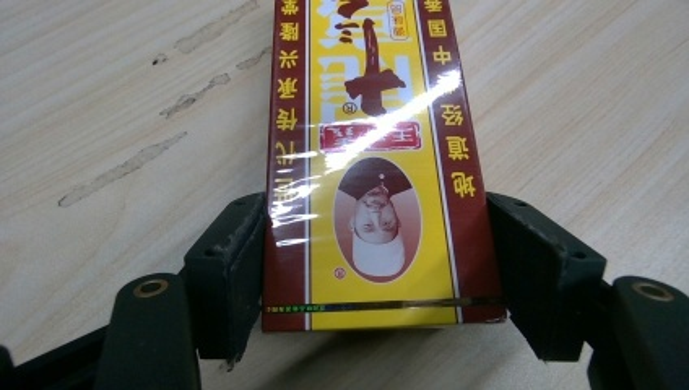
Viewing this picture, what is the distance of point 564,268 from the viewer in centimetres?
6.4

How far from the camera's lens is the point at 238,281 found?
2.69 inches

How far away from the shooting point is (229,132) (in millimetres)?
128

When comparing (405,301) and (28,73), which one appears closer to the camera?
(405,301)

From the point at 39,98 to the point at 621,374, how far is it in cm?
19.0

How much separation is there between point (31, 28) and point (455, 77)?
0.561 ft

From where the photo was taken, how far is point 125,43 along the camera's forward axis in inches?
5.61

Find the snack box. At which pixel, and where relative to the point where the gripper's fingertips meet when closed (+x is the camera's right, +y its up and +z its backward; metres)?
(374, 122), offset (-0.002, 0.026, 0.019)

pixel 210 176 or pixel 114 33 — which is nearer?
pixel 210 176

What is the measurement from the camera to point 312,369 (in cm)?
10.2

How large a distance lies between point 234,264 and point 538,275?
0.060 metres

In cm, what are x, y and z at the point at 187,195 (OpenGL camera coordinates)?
(-5.3, -0.1, -11.9)

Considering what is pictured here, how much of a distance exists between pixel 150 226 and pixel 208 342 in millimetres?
63

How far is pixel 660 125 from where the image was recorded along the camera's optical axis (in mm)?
130

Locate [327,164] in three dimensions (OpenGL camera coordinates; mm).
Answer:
(-4, 7, -90)

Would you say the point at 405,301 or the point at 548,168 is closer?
the point at 405,301

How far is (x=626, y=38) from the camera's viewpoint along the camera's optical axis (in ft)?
0.473

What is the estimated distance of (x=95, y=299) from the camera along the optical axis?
107mm
